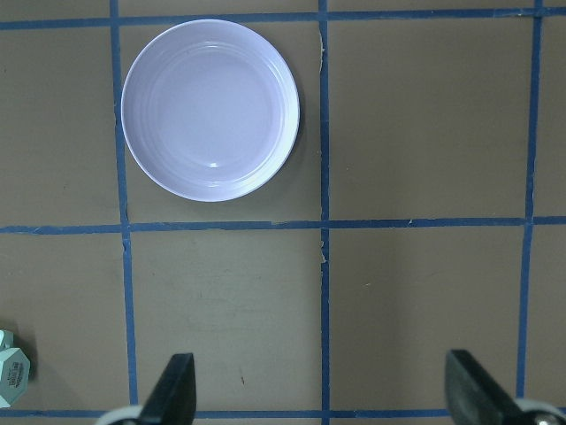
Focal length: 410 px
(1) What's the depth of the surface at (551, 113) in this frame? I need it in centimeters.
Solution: Approximately 47.7 centimeters.
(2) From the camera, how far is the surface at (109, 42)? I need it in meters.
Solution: Approximately 0.482 meters.
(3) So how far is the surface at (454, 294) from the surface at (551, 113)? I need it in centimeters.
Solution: Approximately 24.0 centimeters.
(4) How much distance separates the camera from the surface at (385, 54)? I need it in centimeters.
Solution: Approximately 47.5 centimeters.
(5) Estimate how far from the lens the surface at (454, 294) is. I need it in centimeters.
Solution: Approximately 50.0 centimeters.
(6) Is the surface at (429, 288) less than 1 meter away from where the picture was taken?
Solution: Yes.
